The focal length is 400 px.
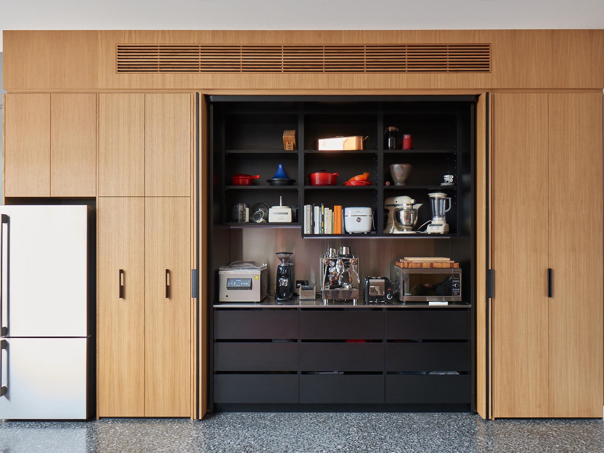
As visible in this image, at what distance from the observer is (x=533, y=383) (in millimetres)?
2740

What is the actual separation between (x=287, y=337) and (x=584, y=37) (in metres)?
2.92

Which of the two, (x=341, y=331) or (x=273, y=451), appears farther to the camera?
(x=341, y=331)

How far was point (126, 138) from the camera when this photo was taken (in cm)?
275

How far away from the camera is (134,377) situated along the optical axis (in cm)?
275

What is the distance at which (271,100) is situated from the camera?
2.81m

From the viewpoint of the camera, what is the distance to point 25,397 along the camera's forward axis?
8.84 ft

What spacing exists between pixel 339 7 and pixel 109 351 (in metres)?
2.77

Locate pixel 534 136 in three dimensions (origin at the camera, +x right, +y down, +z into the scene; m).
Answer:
(1.61, -0.62, 2.74)

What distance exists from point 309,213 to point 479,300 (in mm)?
1377

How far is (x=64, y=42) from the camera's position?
2727 millimetres

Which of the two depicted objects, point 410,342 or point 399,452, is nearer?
point 399,452

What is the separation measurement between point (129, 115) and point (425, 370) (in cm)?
277

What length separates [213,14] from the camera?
2590mm

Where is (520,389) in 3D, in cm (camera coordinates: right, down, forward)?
(152, 113, 274)

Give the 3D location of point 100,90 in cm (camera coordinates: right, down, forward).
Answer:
(-140, -95, 274)

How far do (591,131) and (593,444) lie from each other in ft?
6.69

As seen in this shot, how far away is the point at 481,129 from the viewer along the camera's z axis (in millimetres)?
2785

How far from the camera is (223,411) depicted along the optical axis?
291 cm

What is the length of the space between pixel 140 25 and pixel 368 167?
2.00 m
